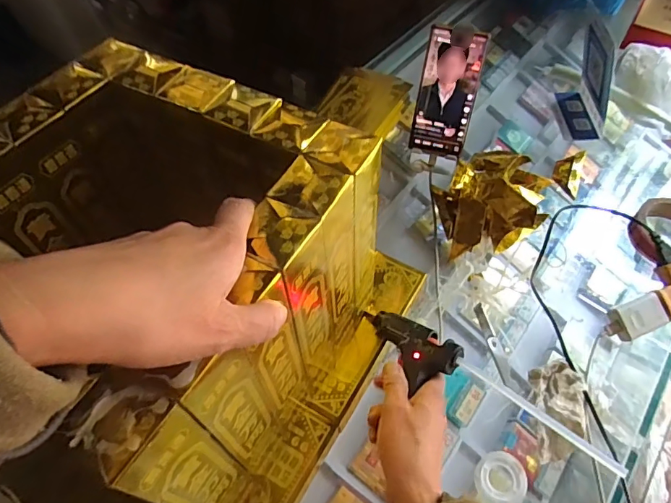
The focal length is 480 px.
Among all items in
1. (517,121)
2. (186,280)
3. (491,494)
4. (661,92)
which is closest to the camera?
(186,280)

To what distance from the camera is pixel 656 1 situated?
30.97 inches

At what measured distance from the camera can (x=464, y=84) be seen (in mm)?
607

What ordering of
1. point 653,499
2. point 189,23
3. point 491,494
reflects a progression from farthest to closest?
point 189,23 > point 653,499 > point 491,494

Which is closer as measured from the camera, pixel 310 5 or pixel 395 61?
pixel 395 61

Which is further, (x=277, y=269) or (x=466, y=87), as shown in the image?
(x=466, y=87)

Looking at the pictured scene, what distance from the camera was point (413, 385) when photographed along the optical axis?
432 millimetres

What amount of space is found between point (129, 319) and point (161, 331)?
0.62 inches

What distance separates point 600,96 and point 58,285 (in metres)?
0.728

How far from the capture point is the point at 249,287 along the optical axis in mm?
282

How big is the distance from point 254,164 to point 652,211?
1.750 ft

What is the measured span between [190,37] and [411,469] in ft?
5.744

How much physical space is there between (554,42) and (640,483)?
83.8 cm

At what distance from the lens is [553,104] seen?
2.488 ft

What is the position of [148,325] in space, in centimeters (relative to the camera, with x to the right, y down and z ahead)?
(-7.7, 3.1, 20.2)

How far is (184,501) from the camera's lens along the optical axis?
11.50 inches

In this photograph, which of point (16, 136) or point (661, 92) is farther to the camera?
point (661, 92)

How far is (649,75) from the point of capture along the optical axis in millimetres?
717

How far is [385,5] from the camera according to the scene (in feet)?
3.800

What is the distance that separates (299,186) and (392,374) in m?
0.212

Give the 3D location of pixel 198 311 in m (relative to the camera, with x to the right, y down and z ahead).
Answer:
(-0.062, 0.027, 0.220)

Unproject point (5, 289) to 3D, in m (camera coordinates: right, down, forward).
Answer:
(-0.116, 0.013, 0.176)

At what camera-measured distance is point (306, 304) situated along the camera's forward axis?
33.9cm
